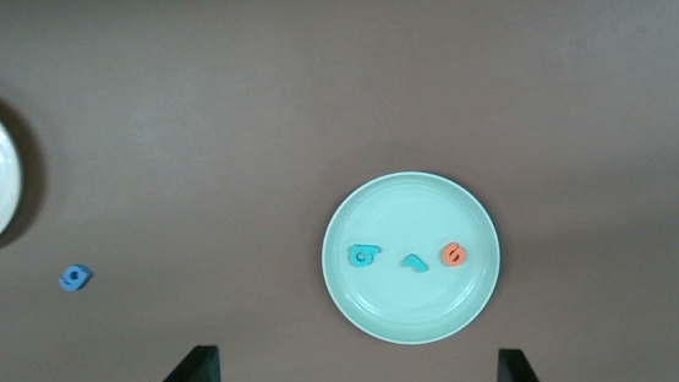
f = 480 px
camera-to-mint green plate located at (406, 214) distance: 0.55 m
the mint green plate located at (406, 214) width, estimated: 0.20 m
